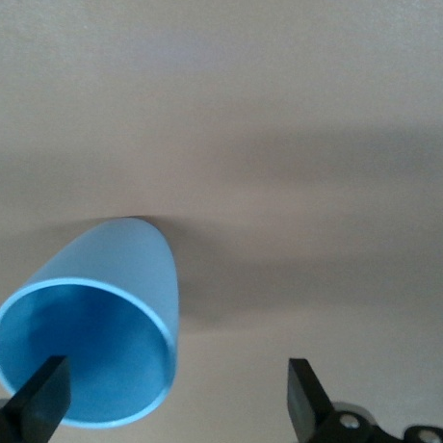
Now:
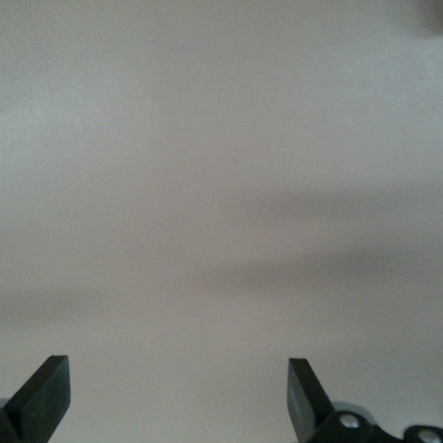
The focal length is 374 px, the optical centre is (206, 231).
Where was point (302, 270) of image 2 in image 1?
[258, 229]
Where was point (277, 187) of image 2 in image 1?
[212, 63]
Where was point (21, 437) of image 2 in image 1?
on the gripper
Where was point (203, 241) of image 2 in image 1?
[73, 168]
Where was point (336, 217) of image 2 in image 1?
[327, 131]
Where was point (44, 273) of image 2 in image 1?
out of view
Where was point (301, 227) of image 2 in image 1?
[259, 149]
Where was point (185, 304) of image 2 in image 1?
hidden
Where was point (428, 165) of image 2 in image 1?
out of view
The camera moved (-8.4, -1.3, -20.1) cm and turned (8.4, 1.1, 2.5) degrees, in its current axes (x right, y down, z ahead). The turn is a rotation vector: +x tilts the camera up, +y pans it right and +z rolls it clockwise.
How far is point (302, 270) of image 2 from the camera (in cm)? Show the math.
Match in image 1: (258, 229)
Lens distortion: small
Without the rotation = (258, 229) rotated by (-8.4, -1.1, -2.5) degrees = (252, 282)
Shift in x = 252 − 302 = -50 px
Pixels from centre = 252 − 206 = 46 px
Depth = (focal length × move right − pixels from centre × move ahead) / shift = (374 × (-8.4) − 46 × (-20.1)) / (-50) = (-3141.6 − (-924.6)) / (-50) = -2217 / (-50) = 44.3 cm
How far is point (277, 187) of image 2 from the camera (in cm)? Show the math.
Match in image 1: (212, 63)
Lens distortion: small
Without the rotation = (212, 63) rotated by (-8.4, -1.1, -2.5) degrees = (199, 125)
Shift in x = 199 − 277 = -78 px
Pixels from centre = 199 − 206 = -7 px
Depth = (focal length × move right − pixels from centre × move ahead) / shift = (374 × (-8.4) − (-7) × (-20.1)) / (-78) = (-3141.6 − 140.7) / (-78) = -3282.3 / (-78) = 42.1 cm
